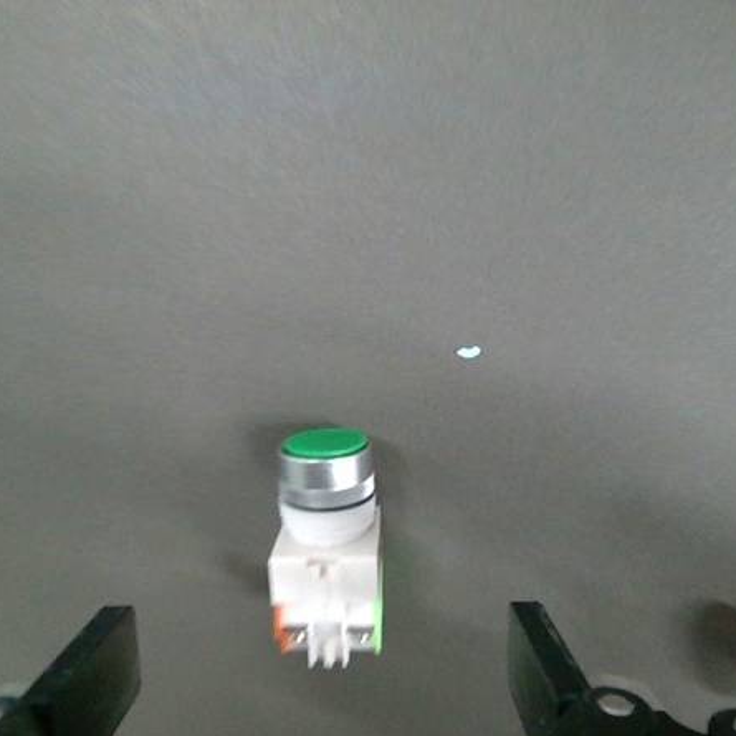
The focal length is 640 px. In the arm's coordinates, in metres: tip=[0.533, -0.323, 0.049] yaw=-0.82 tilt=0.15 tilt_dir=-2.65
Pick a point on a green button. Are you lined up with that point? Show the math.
Green button: pixel (324, 531)
Going straight down, the gripper lands at: (331, 611)
Offset right in the image ≈ -0.001 m
Offset up in the image ≈ 0.023 m
Image right, in the arm's axes = (cos(yaw), sin(yaw)) = (cos(-0.82), sin(-0.82)) = (0.682, -0.731)
Image up, in the arm's axes = (-sin(yaw), cos(yaw)) = (0.731, 0.682)
Move = offset right × image right + offset up × image up = -0.001 × (0.682, -0.731) + 0.023 × (0.731, 0.682) = (0.016, 0.016) m
Target = tip + move = (0.533, -0.323) + (0.016, 0.016) = (0.549, -0.307) m
Distance to move = √(0.016² + 0.016²) = 0.023 m
Lined up (within 0.02 m)? 0.023 ≥ 0.02, so no
